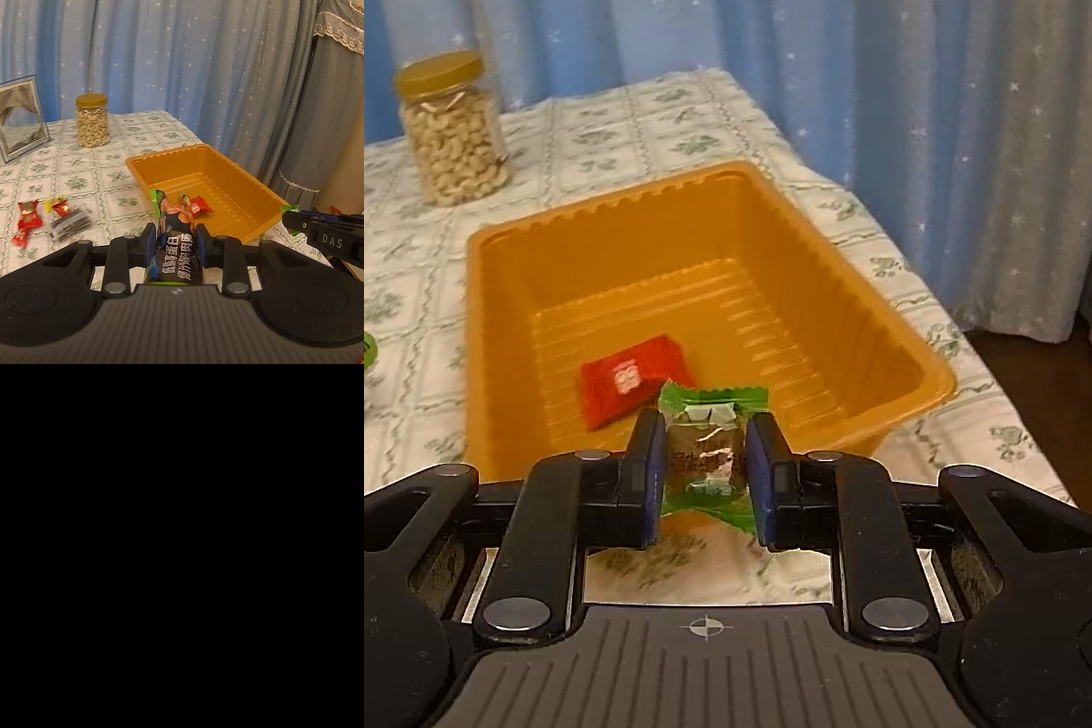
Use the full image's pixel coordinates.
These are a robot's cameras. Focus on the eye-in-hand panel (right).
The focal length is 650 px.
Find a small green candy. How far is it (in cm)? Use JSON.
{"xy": [707, 440], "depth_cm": 13.0}
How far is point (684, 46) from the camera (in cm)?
88.3
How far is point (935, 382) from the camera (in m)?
0.27
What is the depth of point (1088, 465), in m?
1.10
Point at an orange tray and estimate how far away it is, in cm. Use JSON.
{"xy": [888, 319], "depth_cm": 30.6}
